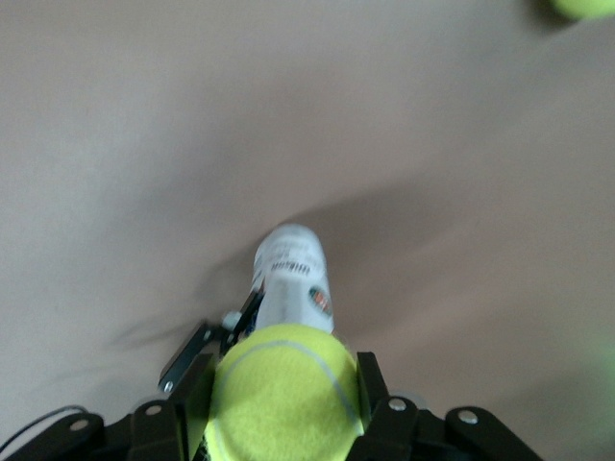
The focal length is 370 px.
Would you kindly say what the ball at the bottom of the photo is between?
It is between the black jaws of the gripper.
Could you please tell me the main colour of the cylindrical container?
White
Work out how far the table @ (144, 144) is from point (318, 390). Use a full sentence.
Point (318, 390) lies at a distance from the table @ (144, 144) of about 32.2 centimeters.
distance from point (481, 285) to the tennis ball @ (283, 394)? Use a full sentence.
The distance from point (481, 285) to the tennis ball @ (283, 394) is 39.4 centimeters.
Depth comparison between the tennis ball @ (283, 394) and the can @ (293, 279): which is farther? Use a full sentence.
Looking at the tennis ball @ (283, 394) and the can @ (293, 279), the one further back is the can.
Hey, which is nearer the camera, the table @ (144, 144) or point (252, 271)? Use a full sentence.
Of the table @ (144, 144) and point (252, 271), the lower depth value goes to the table @ (144, 144).
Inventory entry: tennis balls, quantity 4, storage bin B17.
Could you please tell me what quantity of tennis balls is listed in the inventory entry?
4 tennis balls
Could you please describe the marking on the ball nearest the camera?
It has a pale curved seam line running across its fuzzy surface.
